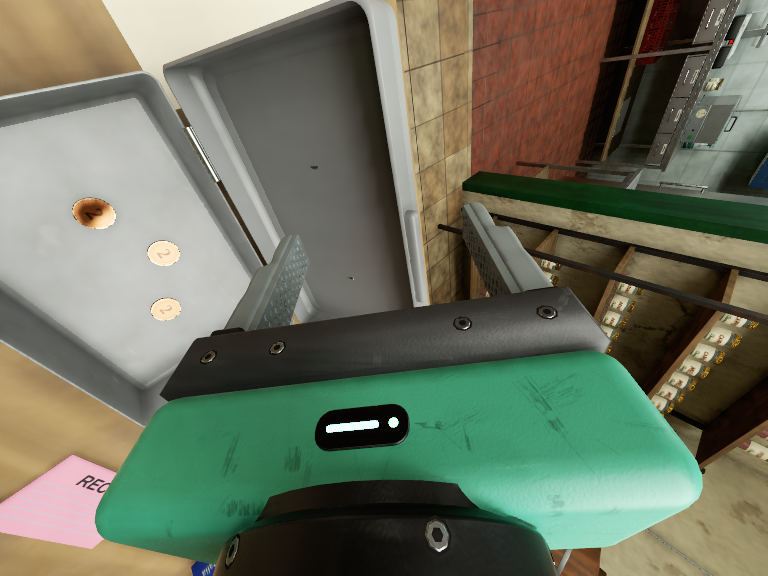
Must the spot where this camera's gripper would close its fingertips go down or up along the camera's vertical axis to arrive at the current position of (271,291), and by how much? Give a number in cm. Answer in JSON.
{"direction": "down", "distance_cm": 3.2}

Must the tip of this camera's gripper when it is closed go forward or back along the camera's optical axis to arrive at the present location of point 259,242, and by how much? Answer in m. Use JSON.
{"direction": "forward", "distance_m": 0.108}

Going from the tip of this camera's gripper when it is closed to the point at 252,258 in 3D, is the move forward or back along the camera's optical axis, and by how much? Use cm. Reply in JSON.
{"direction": "forward", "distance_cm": 12.8}

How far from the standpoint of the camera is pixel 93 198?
0.721ft

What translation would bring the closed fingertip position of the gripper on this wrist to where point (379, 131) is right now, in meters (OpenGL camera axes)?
(-0.001, 0.059, 0.002)

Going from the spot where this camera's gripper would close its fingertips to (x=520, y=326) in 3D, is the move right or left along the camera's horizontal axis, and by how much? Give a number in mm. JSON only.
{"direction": "right", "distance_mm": 35}

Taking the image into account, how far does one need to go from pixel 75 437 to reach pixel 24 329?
14.3 centimetres

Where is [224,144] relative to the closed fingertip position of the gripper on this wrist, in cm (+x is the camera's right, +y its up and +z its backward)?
(-12.6, 8.4, -6.3)

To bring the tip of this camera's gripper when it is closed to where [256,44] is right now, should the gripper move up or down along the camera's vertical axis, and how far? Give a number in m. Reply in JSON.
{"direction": "up", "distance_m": 0.106}

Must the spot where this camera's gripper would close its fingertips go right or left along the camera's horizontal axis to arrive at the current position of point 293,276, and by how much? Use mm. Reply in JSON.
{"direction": "left", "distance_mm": 45}

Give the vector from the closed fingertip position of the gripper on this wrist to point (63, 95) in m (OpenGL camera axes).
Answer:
(-0.197, 0.089, -0.012)

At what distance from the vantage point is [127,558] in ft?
1.19

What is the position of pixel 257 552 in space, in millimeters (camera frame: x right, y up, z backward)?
(-18, -38, -40)

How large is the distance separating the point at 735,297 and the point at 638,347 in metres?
0.58

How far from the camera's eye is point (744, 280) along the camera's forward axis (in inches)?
50.43

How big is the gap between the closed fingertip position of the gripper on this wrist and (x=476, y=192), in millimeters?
2066

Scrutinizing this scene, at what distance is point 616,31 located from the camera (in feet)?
9.68

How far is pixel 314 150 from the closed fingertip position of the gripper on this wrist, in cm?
8.5

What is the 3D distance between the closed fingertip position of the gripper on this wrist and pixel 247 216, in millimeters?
157

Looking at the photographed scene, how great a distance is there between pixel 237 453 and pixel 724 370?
243.7cm
